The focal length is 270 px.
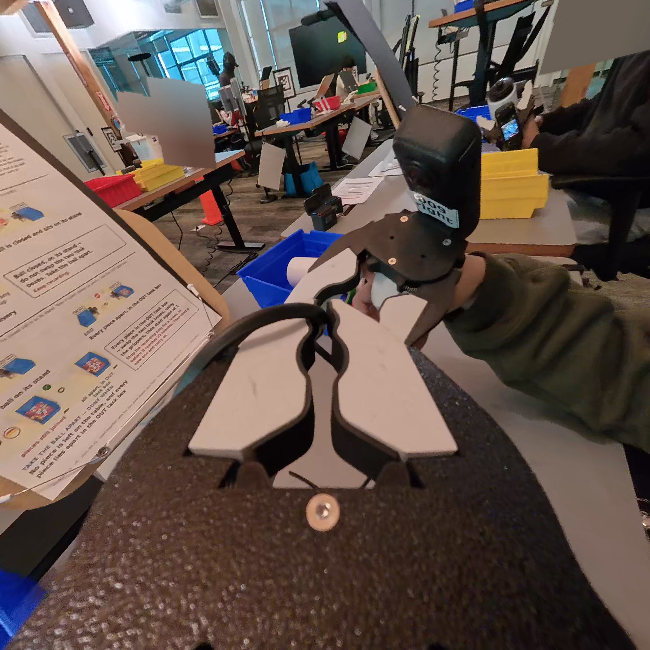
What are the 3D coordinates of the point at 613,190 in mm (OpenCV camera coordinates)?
(760, -355, 718)

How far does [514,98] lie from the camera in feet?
2.535

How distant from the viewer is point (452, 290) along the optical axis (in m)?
0.194

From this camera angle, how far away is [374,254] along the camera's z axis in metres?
0.215

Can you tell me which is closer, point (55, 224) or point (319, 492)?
point (319, 492)

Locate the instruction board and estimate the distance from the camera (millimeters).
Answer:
[70,316], 329 millimeters

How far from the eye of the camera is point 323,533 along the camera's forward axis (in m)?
0.047

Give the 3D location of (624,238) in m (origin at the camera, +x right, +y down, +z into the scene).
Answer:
(0.850, -0.245, 0.774)

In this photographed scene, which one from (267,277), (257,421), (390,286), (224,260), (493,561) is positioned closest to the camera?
(493,561)

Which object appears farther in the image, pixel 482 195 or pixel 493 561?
pixel 482 195

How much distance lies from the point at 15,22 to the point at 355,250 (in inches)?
322.55

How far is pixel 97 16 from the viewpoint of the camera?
195.02 inches

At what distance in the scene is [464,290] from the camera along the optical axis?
234 millimetres

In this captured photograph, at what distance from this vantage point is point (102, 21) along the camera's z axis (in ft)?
16.390

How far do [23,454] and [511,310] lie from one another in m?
0.494

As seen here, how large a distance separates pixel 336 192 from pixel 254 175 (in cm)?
439.3

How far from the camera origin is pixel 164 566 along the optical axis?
43 mm

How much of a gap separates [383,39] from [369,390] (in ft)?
4.810
